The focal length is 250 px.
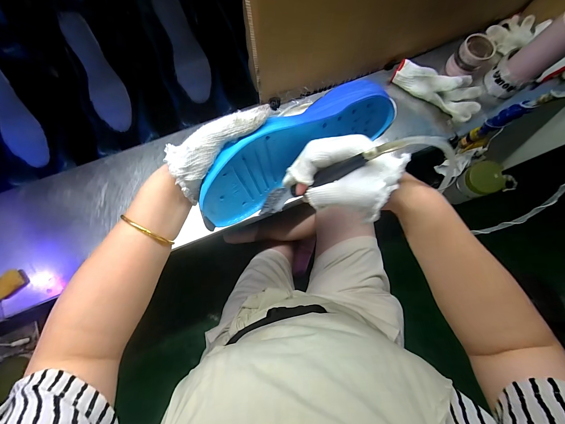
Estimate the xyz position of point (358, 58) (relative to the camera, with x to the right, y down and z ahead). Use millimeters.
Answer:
(165, -333, 551)

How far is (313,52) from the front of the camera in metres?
0.507

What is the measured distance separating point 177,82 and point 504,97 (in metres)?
0.761

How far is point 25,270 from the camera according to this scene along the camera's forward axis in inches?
19.07

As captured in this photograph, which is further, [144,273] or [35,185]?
[35,185]

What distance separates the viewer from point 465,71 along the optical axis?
1.895 feet

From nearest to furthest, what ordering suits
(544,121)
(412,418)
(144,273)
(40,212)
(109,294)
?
(412,418), (109,294), (144,273), (40,212), (544,121)

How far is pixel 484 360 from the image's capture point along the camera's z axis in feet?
0.842

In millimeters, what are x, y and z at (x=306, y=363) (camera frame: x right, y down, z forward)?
(20, 127, 213)

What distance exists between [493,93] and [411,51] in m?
0.212

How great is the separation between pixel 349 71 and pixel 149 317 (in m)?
0.644

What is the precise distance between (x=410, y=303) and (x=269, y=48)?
0.555 metres

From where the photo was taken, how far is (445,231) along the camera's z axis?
0.243m

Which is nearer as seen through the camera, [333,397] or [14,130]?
[333,397]

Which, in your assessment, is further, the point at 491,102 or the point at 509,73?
the point at 491,102

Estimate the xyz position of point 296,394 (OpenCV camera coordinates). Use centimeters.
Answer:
(1.0, 13.4, 18.7)

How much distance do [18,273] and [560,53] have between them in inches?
43.45

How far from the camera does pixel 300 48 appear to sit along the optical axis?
494 millimetres

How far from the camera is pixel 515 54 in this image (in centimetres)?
53.2

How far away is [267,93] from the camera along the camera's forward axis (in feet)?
1.729

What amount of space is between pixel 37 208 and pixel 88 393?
48.4cm

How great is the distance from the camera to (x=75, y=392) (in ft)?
0.660

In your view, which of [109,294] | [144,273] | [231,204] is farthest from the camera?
[231,204]
